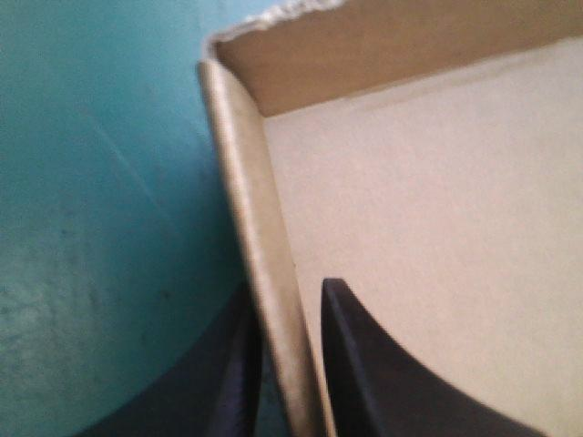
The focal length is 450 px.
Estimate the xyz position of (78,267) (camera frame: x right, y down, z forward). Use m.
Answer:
(-0.084, 0.029, 0.183)

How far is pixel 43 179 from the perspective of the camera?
0.588ft

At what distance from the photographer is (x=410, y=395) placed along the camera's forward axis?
6.7 centimetres

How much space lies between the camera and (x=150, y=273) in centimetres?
18.5

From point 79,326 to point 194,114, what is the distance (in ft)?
0.321

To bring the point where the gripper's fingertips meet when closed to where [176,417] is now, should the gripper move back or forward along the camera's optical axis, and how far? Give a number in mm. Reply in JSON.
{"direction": "back", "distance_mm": 57}

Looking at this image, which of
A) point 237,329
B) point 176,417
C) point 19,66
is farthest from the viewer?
point 19,66

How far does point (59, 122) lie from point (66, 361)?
0.316 ft

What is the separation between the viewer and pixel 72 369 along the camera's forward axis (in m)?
0.184

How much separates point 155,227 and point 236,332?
106 mm

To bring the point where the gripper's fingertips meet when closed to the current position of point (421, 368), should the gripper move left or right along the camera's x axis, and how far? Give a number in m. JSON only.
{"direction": "right", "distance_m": 0.021}

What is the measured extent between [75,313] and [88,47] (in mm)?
106

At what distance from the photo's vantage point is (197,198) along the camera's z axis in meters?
0.186

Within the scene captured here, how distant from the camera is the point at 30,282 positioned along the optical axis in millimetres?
181

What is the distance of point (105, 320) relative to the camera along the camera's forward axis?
185mm

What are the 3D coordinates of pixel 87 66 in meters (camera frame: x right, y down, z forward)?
(-0.079, -0.051, 0.179)

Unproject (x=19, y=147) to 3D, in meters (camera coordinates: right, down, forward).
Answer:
(-0.105, -0.019, 0.178)

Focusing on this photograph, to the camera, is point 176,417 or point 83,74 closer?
point 176,417

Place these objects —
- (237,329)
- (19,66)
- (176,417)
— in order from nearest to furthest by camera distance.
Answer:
(176,417)
(237,329)
(19,66)

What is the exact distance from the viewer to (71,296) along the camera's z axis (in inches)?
7.20

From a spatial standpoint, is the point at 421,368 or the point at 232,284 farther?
the point at 232,284

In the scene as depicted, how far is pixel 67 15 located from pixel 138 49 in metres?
0.029

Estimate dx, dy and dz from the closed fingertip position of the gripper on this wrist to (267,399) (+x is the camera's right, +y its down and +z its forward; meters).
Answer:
(-0.010, 0.053, 0.069)

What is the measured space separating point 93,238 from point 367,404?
0.149 metres

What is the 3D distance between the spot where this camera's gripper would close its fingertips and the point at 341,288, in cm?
1.8

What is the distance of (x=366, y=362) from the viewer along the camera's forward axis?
78mm
